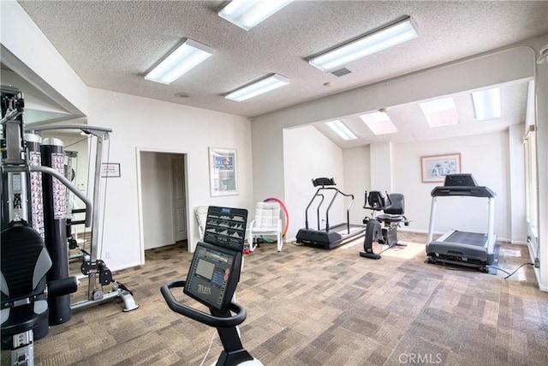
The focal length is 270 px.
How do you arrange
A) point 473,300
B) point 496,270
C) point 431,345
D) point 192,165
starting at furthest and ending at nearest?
point 192,165
point 496,270
point 473,300
point 431,345

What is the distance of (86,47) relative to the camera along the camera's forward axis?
2988mm

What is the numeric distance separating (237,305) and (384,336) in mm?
1795

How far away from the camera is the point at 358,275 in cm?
390

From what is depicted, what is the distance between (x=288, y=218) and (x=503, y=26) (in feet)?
14.6

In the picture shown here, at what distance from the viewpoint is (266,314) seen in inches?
112

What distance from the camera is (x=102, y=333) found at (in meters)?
2.61

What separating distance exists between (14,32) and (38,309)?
2.12 m

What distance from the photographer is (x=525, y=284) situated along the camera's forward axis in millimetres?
3389

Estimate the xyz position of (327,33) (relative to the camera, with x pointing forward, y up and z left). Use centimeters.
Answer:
(289, 162, -58)

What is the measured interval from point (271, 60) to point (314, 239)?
3550 mm

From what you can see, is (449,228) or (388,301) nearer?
(388,301)

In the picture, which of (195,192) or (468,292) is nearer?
(468,292)

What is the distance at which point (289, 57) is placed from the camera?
3.39m

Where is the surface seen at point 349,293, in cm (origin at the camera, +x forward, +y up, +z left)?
(330, -137, -94)

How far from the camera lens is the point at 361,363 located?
2.08 m

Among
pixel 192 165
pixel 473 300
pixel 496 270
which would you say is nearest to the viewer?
pixel 473 300

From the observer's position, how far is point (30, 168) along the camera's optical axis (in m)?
1.90

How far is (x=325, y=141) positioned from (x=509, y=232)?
4493mm

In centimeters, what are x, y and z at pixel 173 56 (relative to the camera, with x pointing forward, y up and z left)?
(326, 155, 123)

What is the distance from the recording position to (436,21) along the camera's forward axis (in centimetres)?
272

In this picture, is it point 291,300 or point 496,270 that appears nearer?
point 291,300

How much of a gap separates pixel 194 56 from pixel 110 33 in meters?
0.90
